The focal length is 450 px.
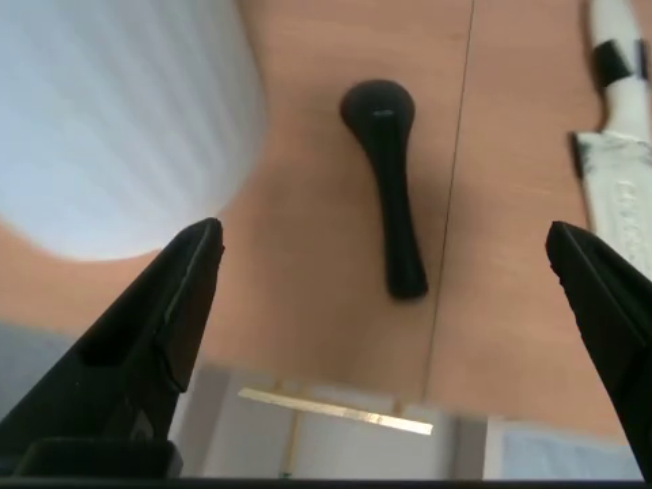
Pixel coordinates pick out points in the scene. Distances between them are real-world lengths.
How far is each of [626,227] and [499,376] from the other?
116 millimetres

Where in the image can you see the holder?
(72, 122)

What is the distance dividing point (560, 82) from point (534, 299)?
15.4 centimetres

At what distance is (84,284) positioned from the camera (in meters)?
0.242

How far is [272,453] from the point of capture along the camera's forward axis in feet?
1.897

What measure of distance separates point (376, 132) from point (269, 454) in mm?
474

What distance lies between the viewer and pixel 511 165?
0.845 feet

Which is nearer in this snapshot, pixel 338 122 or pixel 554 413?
pixel 554 413

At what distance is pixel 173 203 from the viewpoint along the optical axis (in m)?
0.244

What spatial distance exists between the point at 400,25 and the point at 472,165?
0.408ft

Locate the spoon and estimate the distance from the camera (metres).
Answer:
[387,190], 0.248 metres

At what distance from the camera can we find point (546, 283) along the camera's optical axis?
0.226 meters

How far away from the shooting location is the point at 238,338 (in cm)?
22.3

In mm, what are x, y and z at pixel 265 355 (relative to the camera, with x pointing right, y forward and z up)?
(-29, 220, -54)

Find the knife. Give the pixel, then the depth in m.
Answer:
[626, 165], 0.251 m

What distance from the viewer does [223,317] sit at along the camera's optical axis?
0.228 meters

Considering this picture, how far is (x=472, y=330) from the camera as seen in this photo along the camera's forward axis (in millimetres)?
219

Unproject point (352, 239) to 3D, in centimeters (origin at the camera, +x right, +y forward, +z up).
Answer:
(1.5, 24.4, 0.3)
